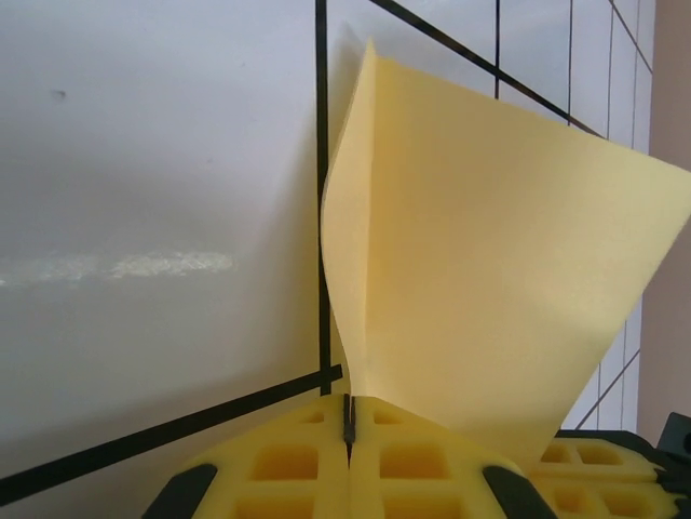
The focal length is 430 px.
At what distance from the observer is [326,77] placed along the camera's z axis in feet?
0.340

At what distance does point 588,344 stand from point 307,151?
0.093 meters

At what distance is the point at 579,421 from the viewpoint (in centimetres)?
29.3

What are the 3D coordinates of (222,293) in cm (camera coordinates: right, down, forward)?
(-2.4, 0.6, 8.5)

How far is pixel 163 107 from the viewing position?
0.246 feet

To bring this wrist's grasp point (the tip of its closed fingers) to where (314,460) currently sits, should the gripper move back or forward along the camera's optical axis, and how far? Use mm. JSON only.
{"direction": "back", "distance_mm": 23}

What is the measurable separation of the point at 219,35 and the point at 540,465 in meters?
0.133

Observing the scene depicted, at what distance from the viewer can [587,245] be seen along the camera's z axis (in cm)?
11.2

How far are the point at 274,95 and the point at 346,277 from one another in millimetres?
46

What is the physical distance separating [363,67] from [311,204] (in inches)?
1.59

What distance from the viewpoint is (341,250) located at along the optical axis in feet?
0.354

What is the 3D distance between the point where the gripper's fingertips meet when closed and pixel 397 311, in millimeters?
33

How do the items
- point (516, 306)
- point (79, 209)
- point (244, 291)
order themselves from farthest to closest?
point (516, 306) → point (244, 291) → point (79, 209)

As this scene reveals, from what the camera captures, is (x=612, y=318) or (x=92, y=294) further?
(x=612, y=318)

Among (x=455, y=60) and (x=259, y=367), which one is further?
(x=455, y=60)

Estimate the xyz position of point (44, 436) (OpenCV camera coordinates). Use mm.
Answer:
(-45, 26, 64)

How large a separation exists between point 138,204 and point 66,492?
4.7cm

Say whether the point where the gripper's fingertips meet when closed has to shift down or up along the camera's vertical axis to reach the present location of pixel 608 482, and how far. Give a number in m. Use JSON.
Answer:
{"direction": "down", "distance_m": 0.023}

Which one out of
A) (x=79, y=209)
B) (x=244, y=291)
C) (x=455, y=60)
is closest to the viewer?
(x=79, y=209)

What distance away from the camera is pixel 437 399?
0.388 ft

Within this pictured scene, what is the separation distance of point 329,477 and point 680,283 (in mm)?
579

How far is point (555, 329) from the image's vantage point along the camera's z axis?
0.116 metres

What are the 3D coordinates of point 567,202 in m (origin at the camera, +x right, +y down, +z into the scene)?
(0.058, -0.015, 0.110)

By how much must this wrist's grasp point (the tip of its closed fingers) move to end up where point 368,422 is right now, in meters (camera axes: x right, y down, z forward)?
(0.003, -0.005, -0.015)

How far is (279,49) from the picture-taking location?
0.304 ft

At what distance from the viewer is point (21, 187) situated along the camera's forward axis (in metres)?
0.061

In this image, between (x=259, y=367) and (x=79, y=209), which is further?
(x=259, y=367)
